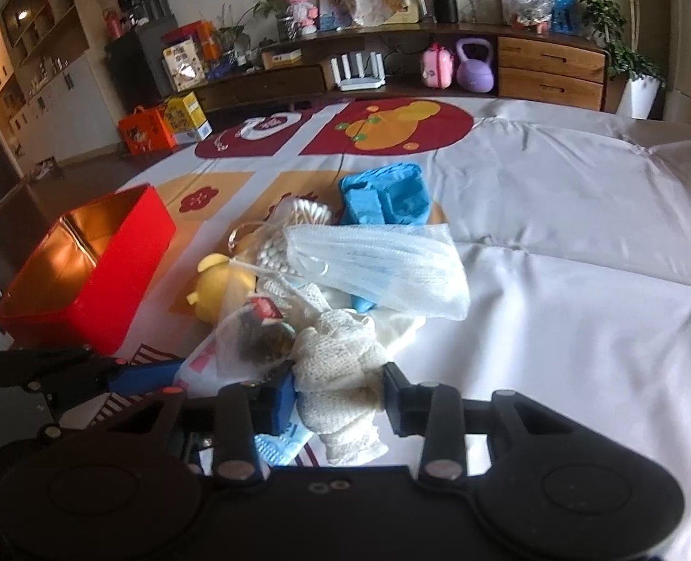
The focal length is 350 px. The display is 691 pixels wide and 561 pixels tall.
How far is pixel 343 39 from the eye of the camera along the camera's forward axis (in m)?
1.510

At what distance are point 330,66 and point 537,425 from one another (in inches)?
73.93

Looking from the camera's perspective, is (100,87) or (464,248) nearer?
(464,248)

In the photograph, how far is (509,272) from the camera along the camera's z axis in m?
0.236

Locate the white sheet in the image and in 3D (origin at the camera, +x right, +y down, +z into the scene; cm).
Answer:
(586, 248), at (20.3, -2.8, 24.6)

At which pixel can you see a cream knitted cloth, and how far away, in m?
(340, 380), 0.126 m

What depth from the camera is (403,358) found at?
21.1 centimetres

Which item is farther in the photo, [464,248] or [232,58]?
[232,58]

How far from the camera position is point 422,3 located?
4.340 feet

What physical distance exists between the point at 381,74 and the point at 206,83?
104.7 cm

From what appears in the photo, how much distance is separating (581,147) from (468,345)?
0.344 metres

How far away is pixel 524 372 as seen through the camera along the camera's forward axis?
0.188 meters

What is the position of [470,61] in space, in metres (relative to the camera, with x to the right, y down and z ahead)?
(0.563, -0.985, 1.291)

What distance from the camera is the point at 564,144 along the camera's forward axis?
36.2 centimetres

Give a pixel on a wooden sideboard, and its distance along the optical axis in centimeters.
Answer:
[548, 73], 114.1 centimeters

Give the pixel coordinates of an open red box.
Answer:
[89,267]

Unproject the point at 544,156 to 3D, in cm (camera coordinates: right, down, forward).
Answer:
(23.4, -14.7, 35.0)

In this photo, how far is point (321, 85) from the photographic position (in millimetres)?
1619

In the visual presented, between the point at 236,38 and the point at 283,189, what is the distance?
2.118 m

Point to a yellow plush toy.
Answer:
(219, 285)

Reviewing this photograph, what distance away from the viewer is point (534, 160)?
347 millimetres

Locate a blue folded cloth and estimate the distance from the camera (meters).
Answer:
(385,196), 0.301 meters

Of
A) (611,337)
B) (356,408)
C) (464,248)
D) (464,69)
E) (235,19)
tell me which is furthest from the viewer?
(235,19)
